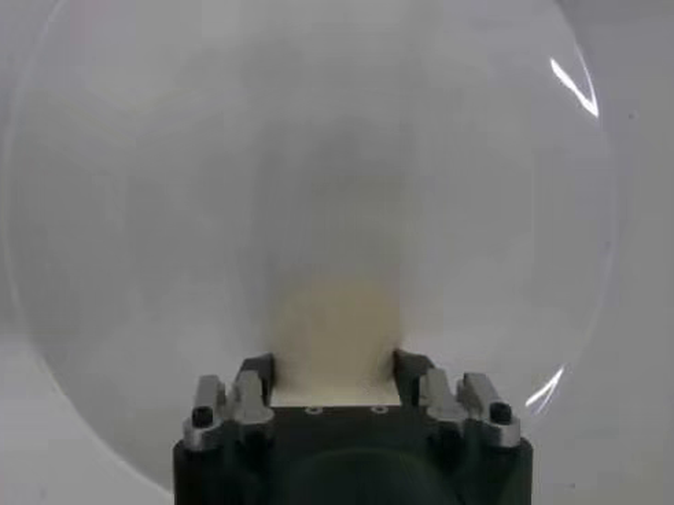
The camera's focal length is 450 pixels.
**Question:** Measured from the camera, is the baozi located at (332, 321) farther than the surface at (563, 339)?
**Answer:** no

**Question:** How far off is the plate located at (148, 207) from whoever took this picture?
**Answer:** ~0.209 m

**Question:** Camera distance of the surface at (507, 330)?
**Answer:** ~0.275 m

